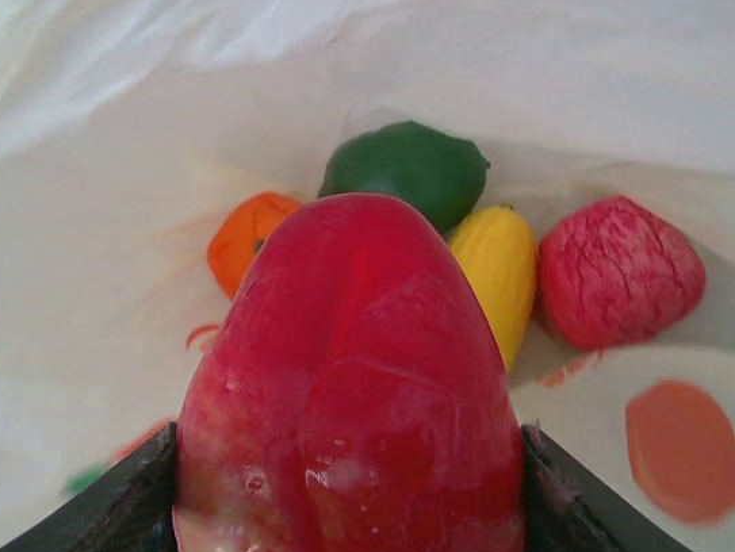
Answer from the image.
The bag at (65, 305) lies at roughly 13.7 inches from the camera.
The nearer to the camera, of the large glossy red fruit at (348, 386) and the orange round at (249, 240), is the large glossy red fruit.
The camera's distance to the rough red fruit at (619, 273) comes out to 8.8 inches.
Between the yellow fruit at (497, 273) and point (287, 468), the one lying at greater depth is the yellow fruit at (497, 273).
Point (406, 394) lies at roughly 3.0 inches from the camera.
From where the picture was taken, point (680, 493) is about 6.6 inches away.
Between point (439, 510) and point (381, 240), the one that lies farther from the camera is point (381, 240).
